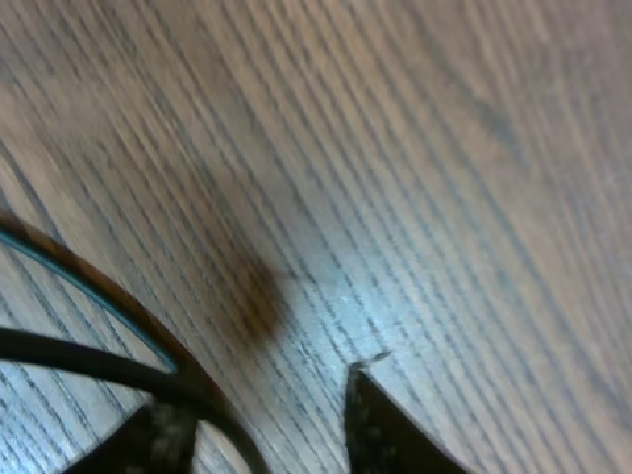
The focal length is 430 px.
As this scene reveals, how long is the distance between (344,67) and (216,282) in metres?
0.070

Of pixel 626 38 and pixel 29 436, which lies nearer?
pixel 29 436

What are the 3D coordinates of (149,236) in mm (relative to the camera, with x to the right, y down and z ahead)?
(-45, 0, 113)

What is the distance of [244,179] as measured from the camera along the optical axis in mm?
118

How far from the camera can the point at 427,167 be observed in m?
0.131

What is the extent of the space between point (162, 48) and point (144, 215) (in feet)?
0.146

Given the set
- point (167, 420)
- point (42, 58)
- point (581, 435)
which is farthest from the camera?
point (581, 435)

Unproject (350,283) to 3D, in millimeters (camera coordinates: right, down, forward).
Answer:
(10, 14, 129)

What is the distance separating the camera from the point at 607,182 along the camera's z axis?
0.147 meters

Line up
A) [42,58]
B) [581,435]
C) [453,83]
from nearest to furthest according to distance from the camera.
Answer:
[42,58] → [453,83] → [581,435]

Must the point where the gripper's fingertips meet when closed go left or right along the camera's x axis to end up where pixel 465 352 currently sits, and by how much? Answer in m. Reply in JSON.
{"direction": "right", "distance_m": 0.057}

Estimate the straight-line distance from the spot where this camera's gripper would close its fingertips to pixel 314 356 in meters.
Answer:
0.035

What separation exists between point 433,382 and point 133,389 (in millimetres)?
92

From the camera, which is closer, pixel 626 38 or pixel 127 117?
pixel 127 117

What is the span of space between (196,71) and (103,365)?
0.084 m

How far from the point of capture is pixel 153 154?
11.1 centimetres

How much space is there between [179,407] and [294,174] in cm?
6.9

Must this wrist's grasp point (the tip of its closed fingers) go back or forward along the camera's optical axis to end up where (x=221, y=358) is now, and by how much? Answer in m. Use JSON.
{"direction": "forward", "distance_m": 0.027}

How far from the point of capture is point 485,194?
13.6 centimetres

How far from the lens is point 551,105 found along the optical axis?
5.45 inches

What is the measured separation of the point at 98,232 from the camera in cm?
11.0

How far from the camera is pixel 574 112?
141 mm

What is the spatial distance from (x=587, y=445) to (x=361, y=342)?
94 millimetres

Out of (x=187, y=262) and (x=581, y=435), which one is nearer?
(x=187, y=262)

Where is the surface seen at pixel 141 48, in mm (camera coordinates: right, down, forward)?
(-46, -49, 108)

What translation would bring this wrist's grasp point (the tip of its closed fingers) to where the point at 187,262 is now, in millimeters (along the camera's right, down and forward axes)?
(-26, -27, 22)

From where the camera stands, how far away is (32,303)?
107 millimetres
